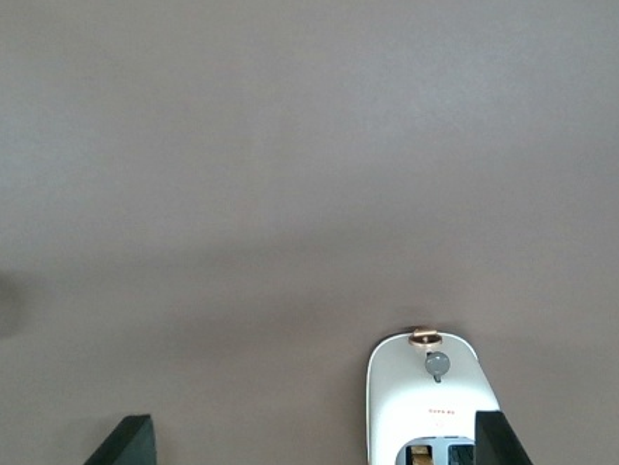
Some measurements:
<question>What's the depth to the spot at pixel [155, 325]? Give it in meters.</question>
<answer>Its depth is about 0.710 m.</answer>
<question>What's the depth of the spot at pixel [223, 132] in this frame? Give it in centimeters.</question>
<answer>66.1 cm, roughly.</answer>
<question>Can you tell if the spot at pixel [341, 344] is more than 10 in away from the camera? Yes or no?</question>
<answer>Yes.</answer>
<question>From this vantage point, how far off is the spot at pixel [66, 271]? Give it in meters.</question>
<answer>0.711 m or so.</answer>
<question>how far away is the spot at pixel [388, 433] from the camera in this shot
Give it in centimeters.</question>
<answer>I'd estimate 53.4 cm.</answer>
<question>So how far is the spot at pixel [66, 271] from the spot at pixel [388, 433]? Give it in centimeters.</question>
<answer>Roughly 44.8 cm in a straight line.</answer>
